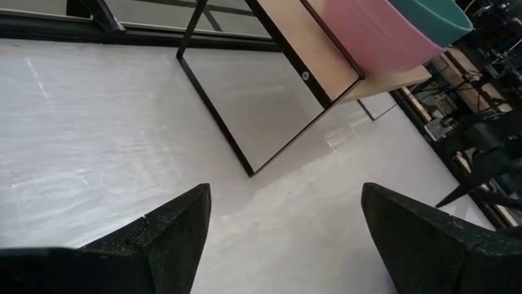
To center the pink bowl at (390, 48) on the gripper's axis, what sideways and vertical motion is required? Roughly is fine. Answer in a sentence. The in-plane displacement from the gripper axis to the pink bowl at (390, 48) amounts to 0.10 m to the right and 0.06 m up.
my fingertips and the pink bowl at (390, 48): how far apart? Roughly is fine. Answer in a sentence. From the fingertips, the distance to the pink bowl comes to 0.20 m.
